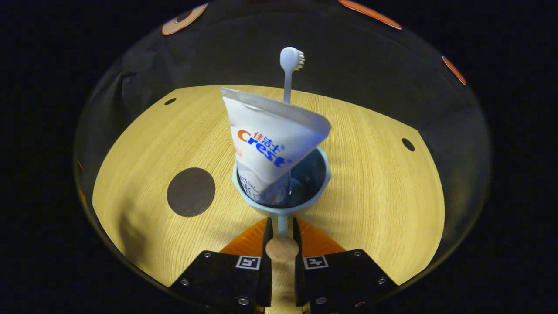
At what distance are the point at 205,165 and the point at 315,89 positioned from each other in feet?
1.392

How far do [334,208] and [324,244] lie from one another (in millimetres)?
112

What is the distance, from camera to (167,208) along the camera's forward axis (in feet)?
0.576

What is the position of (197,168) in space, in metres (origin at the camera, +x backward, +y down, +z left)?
(-0.219, -0.003, 0.135)

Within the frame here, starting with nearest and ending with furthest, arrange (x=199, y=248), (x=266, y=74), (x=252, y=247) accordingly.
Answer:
(x=252, y=247) → (x=199, y=248) → (x=266, y=74)

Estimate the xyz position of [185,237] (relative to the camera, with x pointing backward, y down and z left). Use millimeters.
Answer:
(-153, 110, 132)

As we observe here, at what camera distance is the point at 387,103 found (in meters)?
0.328

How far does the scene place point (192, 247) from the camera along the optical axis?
14.6 centimetres

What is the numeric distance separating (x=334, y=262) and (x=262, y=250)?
4.8cm

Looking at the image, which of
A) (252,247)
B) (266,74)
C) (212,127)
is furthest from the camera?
(266,74)

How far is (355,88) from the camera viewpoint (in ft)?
1.116

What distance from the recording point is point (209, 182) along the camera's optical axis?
20.7 centimetres

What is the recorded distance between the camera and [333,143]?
0.853 feet

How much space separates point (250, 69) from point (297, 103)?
250 millimetres

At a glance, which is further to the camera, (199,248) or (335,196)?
(335,196)

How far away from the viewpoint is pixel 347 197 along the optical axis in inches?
7.84

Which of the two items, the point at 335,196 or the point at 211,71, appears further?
the point at 211,71

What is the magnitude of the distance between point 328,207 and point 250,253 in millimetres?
143

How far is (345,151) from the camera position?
9.80 inches

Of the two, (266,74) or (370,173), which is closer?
(370,173)

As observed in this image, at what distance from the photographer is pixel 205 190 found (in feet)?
0.653

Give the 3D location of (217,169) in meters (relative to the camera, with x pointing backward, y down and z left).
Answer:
(-0.219, -0.001, 0.096)

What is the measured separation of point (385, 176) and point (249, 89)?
473 millimetres
